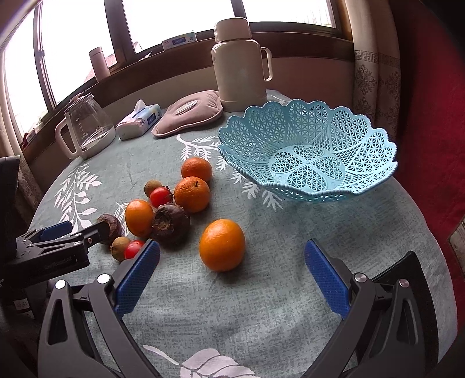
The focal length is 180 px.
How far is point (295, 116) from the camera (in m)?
0.263
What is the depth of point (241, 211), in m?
0.186
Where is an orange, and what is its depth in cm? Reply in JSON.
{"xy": [221, 246], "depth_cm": 13.0}
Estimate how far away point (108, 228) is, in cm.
16.1
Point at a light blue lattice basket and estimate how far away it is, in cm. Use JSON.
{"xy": [315, 152], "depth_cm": 23.3}
